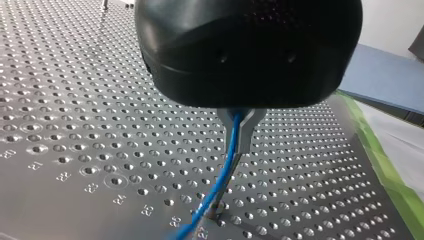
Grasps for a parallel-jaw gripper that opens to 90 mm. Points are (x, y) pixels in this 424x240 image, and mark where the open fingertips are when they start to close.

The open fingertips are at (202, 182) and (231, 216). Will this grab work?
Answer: Yes

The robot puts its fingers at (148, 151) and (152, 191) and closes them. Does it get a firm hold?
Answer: No

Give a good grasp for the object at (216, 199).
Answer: [[205, 183], [230, 214]]

